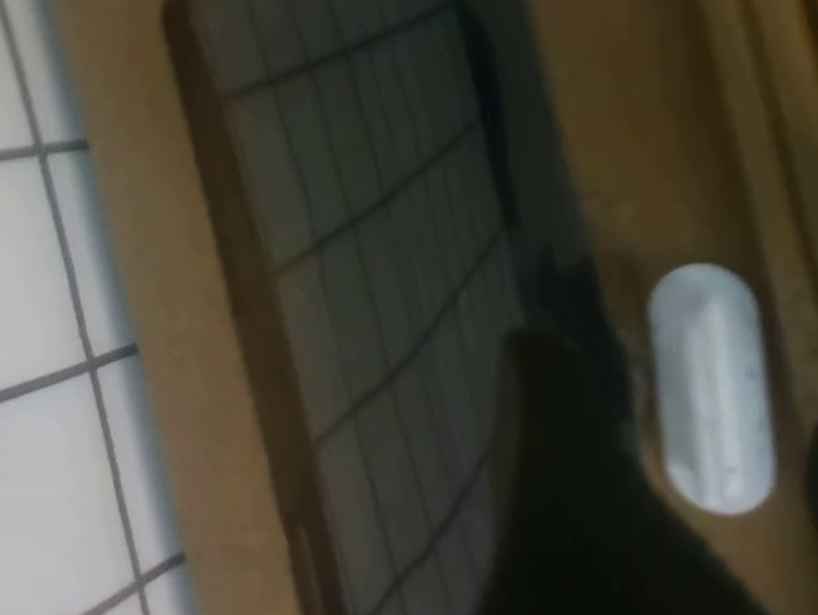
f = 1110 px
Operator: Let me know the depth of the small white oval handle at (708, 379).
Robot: 0.170 m.
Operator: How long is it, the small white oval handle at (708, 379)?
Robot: 0.039 m.
